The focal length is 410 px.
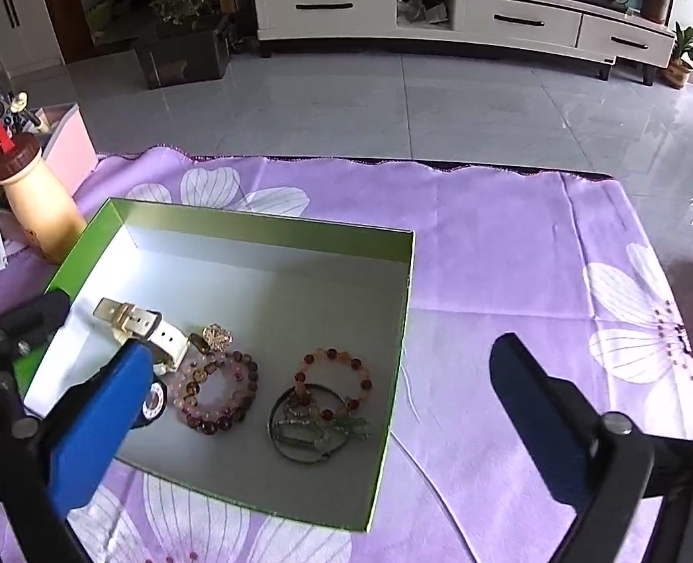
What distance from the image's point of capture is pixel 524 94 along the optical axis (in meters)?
1.41

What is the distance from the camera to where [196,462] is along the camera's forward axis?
10.41 inches

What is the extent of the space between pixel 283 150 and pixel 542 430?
1.24m

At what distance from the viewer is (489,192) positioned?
42.6cm

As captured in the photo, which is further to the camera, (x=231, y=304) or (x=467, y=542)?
(x=231, y=304)

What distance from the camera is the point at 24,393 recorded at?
0.796 feet

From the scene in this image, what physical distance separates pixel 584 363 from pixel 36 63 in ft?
10.26

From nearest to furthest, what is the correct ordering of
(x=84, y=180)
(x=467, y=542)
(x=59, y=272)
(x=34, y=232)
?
(x=467, y=542) → (x=59, y=272) → (x=34, y=232) → (x=84, y=180)

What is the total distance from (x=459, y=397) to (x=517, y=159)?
1094 mm

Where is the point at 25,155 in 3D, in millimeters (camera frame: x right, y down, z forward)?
(-303, -107, 283)

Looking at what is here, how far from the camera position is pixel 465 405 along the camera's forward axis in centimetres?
29.1

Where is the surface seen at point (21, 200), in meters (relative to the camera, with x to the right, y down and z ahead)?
(-0.322, -0.069, 0.304)

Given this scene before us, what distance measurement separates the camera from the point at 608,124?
1.31m

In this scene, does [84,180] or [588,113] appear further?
[588,113]

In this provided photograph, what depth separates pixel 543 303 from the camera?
0.34 m

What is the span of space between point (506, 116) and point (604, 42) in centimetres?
77.5

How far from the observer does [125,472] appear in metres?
0.26
